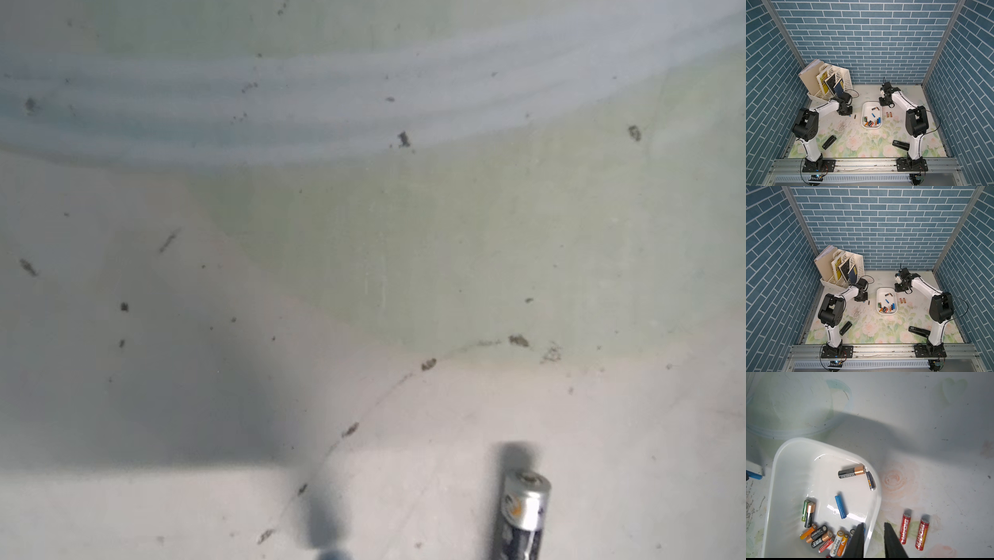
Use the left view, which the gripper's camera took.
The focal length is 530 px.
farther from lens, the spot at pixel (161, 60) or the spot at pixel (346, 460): the spot at pixel (346, 460)
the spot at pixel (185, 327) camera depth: 4.3 inches
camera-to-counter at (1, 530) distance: 4.4 inches
